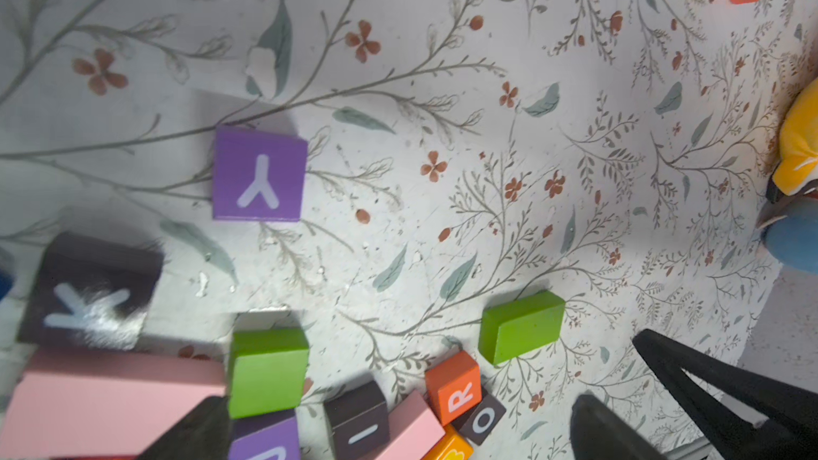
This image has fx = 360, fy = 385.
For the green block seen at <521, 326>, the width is 3 cm.
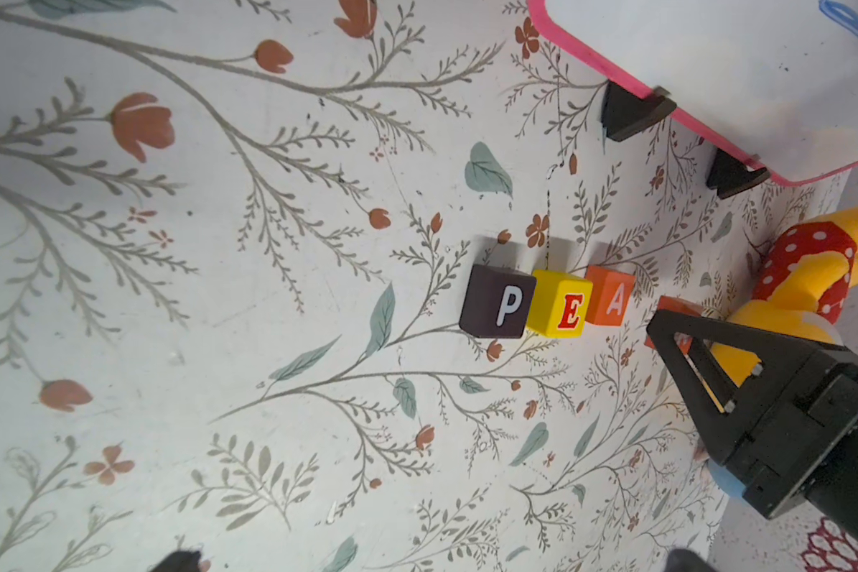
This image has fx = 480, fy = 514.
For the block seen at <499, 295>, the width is 3 cm.
